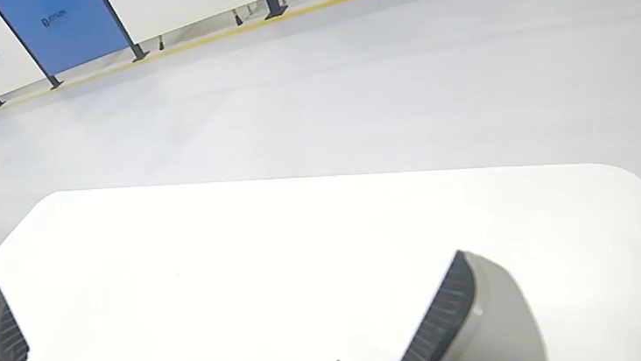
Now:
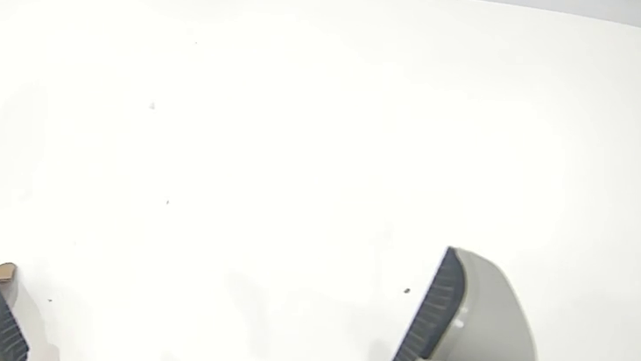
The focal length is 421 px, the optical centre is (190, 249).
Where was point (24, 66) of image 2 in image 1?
[95, 262]
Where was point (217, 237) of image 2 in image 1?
[230, 354]
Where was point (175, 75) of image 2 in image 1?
[194, 255]
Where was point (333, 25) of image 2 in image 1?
[288, 209]
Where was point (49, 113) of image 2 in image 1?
[115, 291]
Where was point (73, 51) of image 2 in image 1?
[127, 248]
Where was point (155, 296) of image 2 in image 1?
out of view
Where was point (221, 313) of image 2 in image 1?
out of view
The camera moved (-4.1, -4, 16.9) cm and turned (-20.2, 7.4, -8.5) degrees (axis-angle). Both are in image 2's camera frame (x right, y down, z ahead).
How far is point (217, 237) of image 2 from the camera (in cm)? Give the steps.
In image 1: (230, 354)
Lens distortion: small
Without the rotation = (230, 354) rotated by (20.2, -7.4, 8.5) degrees = (170, 204)
Disparity in x = 170 - 217 = -47 px
Pixels from centre = 170 - 190 = -20 px
Depth = (focal length * move right - pixels from centre * move ahead) / disparity = (421 * (-4.1) - (-20) * 16.9) / (-47) = (-1726.1 - (-338)) / (-47) = -1388.1 / (-47) = 29.5 cm
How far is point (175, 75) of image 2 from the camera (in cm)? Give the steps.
In image 1: (194, 255)
Lens distortion: small
Without the rotation = (194, 255) rotated by (20.2, -7.4, 8.5) degrees = (148, 97)
Disparity in x = 148 - 175 = -27 px
Pixels from centre = 148 - 190 = -42 px
Depth = (focal length * move right - pixels from centre * move ahead) / disparity = (421 * (-4.1) - (-42) * 16.9) / (-27) = (-1726.1 - (-709.8)) / (-27) = -1016.3 / (-27) = 37.6 cm
